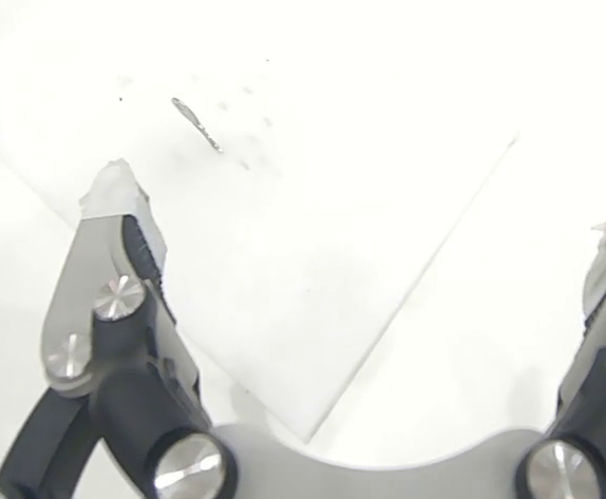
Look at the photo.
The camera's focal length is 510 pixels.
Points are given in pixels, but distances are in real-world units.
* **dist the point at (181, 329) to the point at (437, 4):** 253mm
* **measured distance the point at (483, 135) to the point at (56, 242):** 227mm
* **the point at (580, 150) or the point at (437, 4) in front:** the point at (580, 150)
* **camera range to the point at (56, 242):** 264mm
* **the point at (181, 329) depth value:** 241mm
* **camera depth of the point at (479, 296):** 234mm
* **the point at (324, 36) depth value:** 303mm
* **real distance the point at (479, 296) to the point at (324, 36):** 184mm
